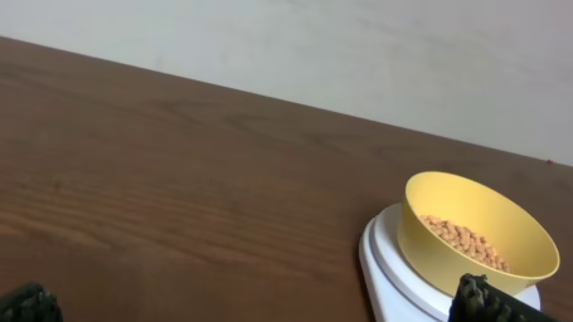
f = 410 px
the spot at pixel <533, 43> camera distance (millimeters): 629
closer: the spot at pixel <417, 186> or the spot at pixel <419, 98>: spot at pixel <417, 186>
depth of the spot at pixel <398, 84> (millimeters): 640
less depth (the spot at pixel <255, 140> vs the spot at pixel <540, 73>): spot at pixel <255, 140>
